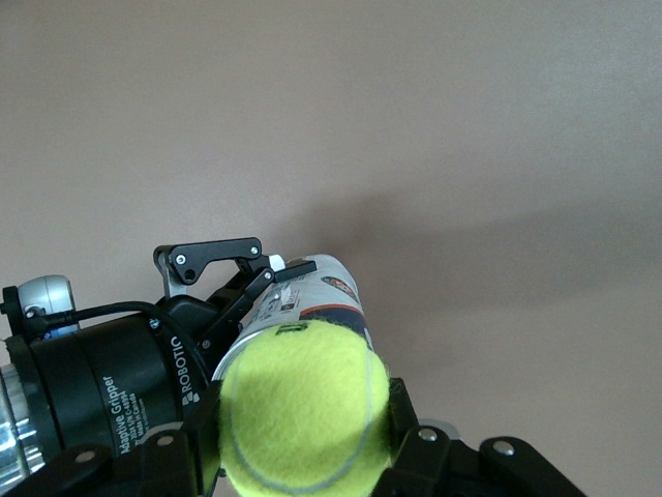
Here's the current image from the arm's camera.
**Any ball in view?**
yes

